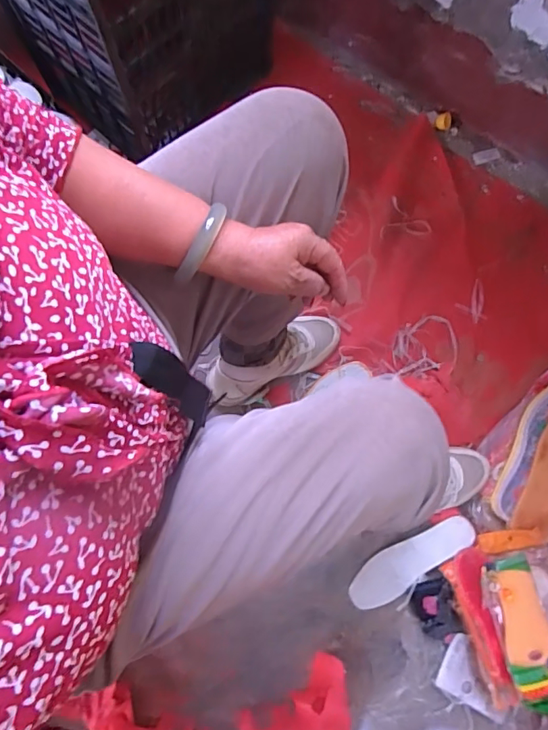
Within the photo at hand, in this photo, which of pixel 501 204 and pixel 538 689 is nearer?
pixel 538 689

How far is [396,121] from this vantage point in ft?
3.092

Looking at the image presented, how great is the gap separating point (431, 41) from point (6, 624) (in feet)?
3.278

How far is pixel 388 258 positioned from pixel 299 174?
0.497m

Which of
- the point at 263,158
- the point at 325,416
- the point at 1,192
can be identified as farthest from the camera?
the point at 263,158

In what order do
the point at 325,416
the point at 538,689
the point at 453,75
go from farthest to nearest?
1. the point at 453,75
2. the point at 538,689
3. the point at 325,416

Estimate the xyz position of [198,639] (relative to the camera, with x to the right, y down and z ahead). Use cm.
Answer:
(-12.2, 43.3, 76.6)

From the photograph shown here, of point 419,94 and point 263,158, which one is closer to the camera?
point 263,158

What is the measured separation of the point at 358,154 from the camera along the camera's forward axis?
0.920 m

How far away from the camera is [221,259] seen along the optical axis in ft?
1.267

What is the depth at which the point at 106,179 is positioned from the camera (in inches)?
14.00

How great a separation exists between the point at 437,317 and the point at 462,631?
50.7cm

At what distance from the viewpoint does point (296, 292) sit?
411mm

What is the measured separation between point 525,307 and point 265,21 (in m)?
0.698

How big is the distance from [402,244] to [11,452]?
0.816 metres

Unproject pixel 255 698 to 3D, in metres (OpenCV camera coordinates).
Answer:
(-0.030, 0.509, 0.745)

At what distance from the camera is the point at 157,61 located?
2.329ft

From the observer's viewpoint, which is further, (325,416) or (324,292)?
(324,292)

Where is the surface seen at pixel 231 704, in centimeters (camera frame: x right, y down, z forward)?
(-6.7, 51.7, 74.3)

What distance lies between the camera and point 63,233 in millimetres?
257

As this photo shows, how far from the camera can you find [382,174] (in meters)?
0.910

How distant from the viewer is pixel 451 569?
743 mm

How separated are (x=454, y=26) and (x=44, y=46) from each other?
2.233 feet
